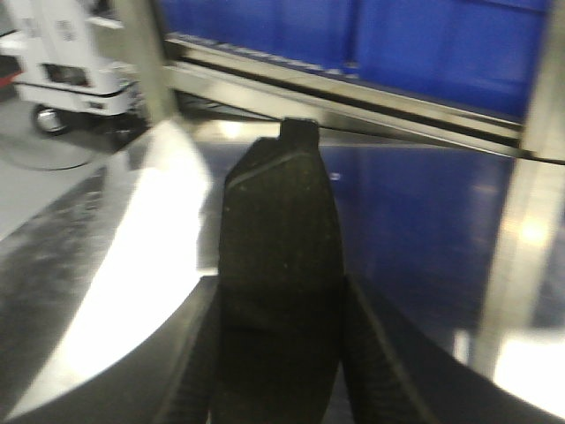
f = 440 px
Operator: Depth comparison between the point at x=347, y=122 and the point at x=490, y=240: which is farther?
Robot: the point at x=347, y=122
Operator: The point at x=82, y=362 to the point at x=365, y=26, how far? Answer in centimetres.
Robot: 61.0 centimetres
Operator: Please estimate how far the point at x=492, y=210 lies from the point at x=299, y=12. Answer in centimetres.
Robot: 50.0 centimetres
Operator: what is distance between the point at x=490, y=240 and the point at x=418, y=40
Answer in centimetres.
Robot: 35.6 centimetres
